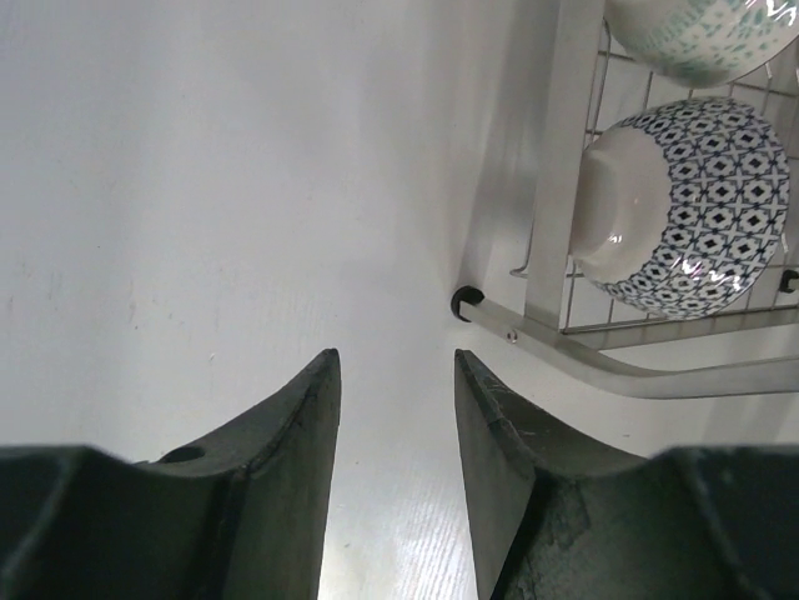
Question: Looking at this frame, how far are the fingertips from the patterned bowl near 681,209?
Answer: 5.7 in

